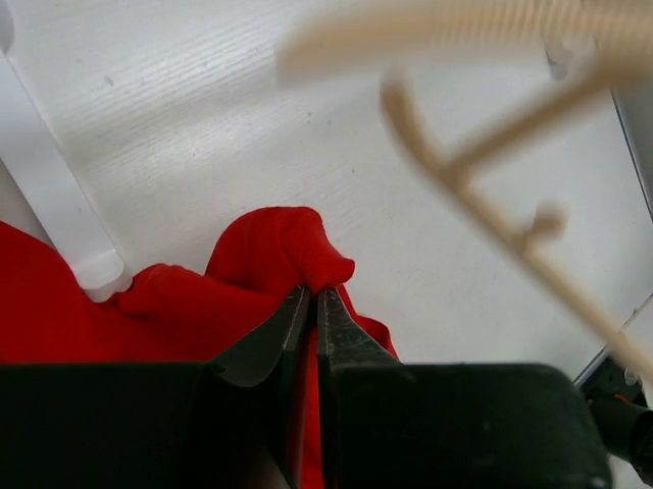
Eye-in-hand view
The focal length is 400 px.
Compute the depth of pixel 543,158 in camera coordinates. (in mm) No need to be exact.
443mm
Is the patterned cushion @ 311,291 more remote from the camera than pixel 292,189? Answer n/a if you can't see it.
n/a
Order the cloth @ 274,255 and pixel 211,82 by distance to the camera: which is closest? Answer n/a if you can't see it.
The cloth @ 274,255
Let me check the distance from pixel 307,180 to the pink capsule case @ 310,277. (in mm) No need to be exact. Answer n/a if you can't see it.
n/a
